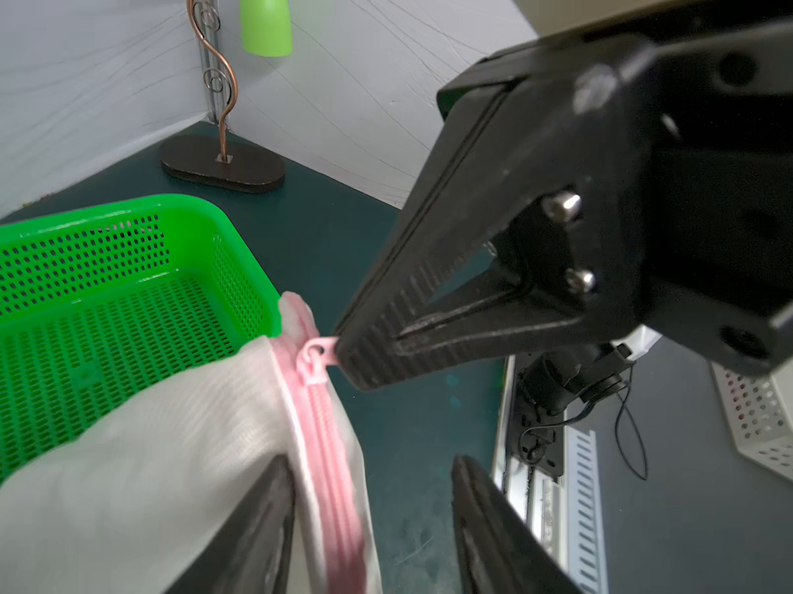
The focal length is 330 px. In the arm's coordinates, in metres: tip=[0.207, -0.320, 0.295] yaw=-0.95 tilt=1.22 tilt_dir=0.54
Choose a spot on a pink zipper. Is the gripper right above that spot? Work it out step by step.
Pink zipper: pixel (326, 447)
Spot straight below the gripper: (306, 568)
Gap right in the image ~ -0.016 m, after correcting for the viewing angle (in raw pixels, the point is right of the landing spot)
Gap up in the image ~ 0.002 m
Image right, in the arm's axes = (cos(yaw), sin(yaw)) = (cos(-0.95), sin(-0.95)) = (0.582, -0.813)
Image up, in the arm's axes = (-sin(yaw), cos(yaw)) = (0.813, 0.582)
Move = gap right * image right + gap up * image up = -0.016 * (0.582, -0.813) + 0.002 * (0.813, 0.582) = (-0.008, 0.014) m
Goal = tip + move = (0.207, -0.320) + (-0.008, 0.014) = (0.199, -0.306) m
Distance to move = sqrt((-0.008)**2 + 0.014**2) = 0.016 m
Lined up (within 0.02 m)? 0.016 < 0.02, so yes
